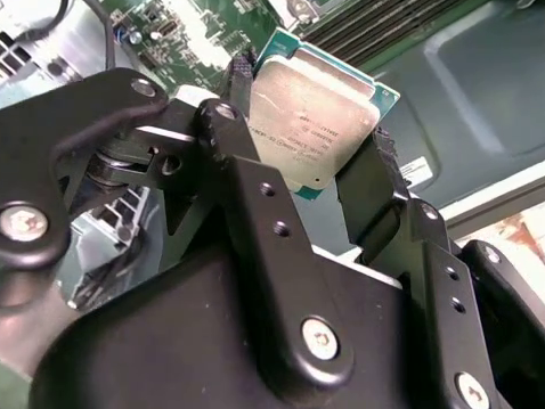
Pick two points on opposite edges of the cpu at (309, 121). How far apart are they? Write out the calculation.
True size: about 4.1 cm
Edge pixels: (251, 88), (357, 148)
Apparent size = sqrt((357 - 251)^2 + (148 - 88)^2) = 122 px
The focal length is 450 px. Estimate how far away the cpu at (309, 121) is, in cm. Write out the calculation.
Distance from the camera = focal length * true size / apparent size = 450 * 4.1 / 122 = 15.1 cm
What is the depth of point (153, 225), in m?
0.35
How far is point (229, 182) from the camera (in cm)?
8.6
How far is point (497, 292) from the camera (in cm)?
10.4
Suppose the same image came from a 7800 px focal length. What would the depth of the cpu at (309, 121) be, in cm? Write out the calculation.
Distance from the camera = focal length * true size / apparent size = 7800 * 4.1 / 122 = 262.1 cm
